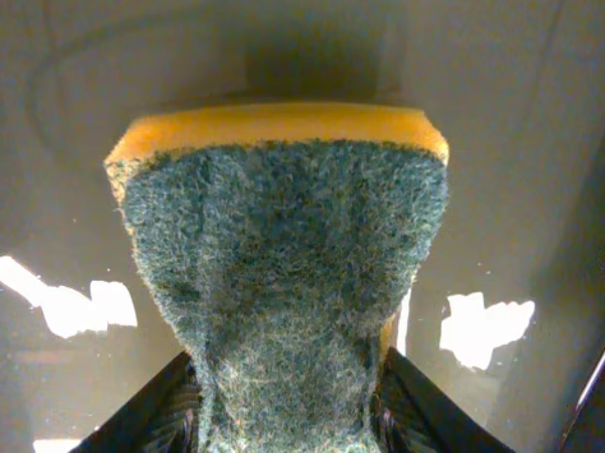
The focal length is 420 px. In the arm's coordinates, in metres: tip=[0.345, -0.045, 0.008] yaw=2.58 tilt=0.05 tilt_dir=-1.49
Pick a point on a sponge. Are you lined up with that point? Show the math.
Sponge: pixel (281, 197)
Going straight down, the gripper lands at: (287, 370)
Error right in the picture ≈ 0.000 m
Error up in the picture ≈ 0.047 m
Picture right, in the arm's axes = (cos(yaw), sin(yaw)) = (cos(2.58), sin(2.58)) = (-0.846, 0.533)
Picture up, in the arm's axes = (-sin(yaw), cos(yaw)) = (-0.533, -0.846)
Move = error right * picture right + error up * picture up = 0.000 * (-0.846, 0.533) + 0.047 * (-0.533, -0.846) = (-0.025, -0.040) m
New position = tip + move = (0.345, -0.045) + (-0.025, -0.040) = (0.320, -0.085) m
Length of the move = sqrt((-0.025)^2 + (-0.040)^2) = 0.047 m
Lined up (within 0.02 m)? 0.047 >= 0.02, so no
